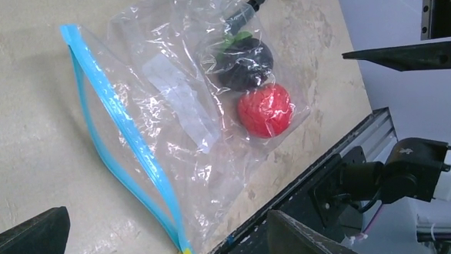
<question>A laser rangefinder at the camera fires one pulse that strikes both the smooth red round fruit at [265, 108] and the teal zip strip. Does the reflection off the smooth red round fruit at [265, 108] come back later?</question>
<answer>yes</answer>
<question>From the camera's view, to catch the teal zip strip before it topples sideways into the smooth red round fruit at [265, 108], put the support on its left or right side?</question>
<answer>right</answer>
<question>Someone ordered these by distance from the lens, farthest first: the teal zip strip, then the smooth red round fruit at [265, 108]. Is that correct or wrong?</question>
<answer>wrong</answer>
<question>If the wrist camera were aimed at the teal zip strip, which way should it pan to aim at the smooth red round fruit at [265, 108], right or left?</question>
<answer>right</answer>
